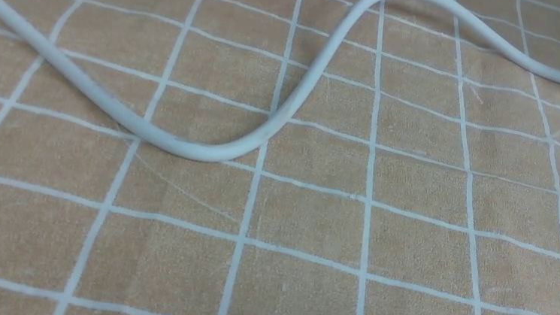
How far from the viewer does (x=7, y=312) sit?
0.661 ft

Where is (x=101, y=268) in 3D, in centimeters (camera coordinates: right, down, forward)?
(-5.6, 3.5, 22.1)

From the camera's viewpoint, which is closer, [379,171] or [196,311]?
[196,311]

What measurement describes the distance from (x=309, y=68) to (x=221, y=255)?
125 millimetres

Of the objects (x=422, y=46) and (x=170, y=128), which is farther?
(x=422, y=46)

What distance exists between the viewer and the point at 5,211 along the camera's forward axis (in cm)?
22.5

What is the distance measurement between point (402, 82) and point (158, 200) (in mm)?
161

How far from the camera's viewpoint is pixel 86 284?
0.215 meters

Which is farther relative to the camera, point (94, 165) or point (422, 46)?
point (422, 46)

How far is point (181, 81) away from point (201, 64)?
1.7 cm

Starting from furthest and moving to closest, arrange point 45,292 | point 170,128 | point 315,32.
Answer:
point 315,32 > point 170,128 > point 45,292

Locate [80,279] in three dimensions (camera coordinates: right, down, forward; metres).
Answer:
(-0.061, 0.038, 0.216)

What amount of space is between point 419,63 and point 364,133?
0.082 m

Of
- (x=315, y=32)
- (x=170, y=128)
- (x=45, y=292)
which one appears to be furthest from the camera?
(x=315, y=32)

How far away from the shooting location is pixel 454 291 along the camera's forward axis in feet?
0.863

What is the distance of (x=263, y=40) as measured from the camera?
33.7 centimetres

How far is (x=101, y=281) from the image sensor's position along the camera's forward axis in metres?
0.218

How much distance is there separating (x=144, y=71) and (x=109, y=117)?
0.109 feet

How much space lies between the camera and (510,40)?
43.3 cm

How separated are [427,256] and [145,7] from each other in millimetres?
170

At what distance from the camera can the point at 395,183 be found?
0.296m

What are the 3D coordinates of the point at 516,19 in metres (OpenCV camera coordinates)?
(0.160, -0.094, 0.457)

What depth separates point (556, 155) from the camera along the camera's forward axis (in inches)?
14.01
